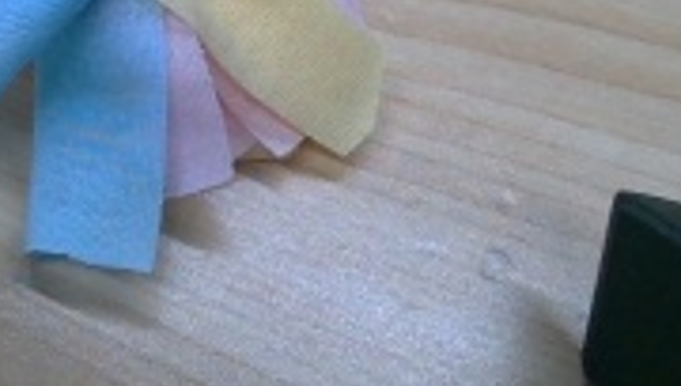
In the real scene, the spot at pixel (399, 198) and the spot at pixel (573, 47) are separated by 3.9 centimeters, point to point.
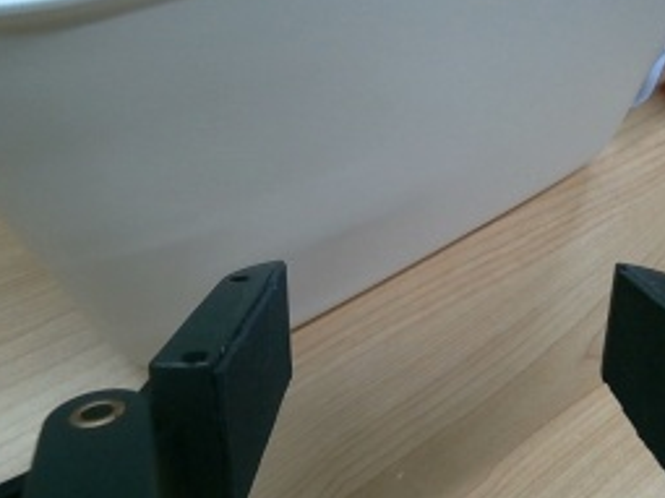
In the real scene, the spot at pixel (225, 157) and the spot at pixel (222, 436) are separated by 7.1 centimeters, point to point.
